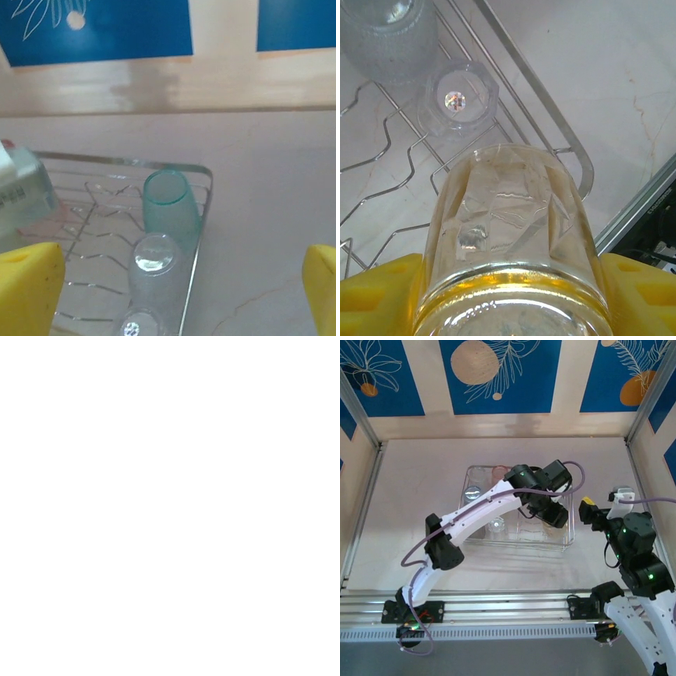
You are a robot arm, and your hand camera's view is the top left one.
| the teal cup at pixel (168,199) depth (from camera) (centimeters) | 35 |
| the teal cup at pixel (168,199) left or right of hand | left |
